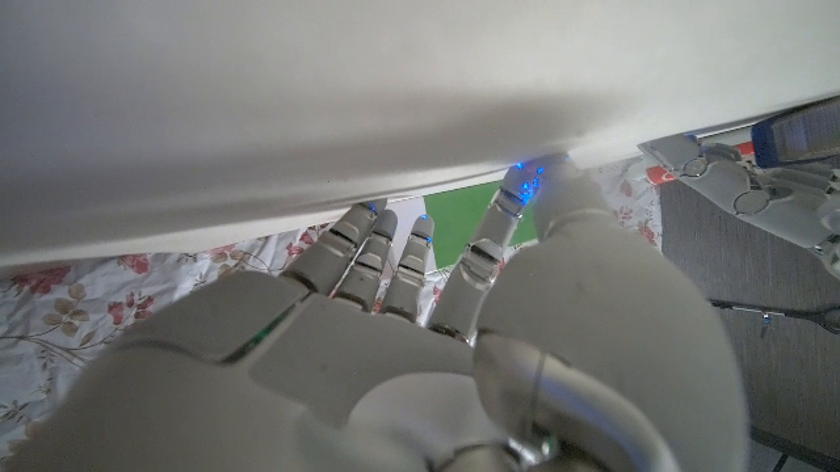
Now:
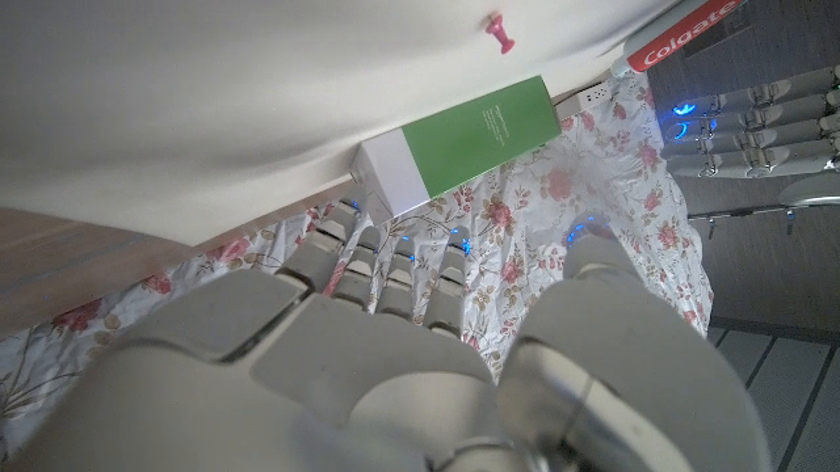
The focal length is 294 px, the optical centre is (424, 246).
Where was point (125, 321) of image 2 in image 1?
[92, 294]
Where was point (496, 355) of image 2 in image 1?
hidden
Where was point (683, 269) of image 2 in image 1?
hidden
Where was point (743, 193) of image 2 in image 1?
[726, 287]
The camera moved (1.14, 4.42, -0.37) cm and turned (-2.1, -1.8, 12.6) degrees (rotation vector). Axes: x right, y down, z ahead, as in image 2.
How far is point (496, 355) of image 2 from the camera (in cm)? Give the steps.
Match in image 1: hidden, so can't triangulate
Estimated depth ≈ 68.5 cm
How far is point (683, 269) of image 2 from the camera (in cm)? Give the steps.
Match in image 1: hidden, so can't triangulate
Estimated depth ≈ 97.8 cm
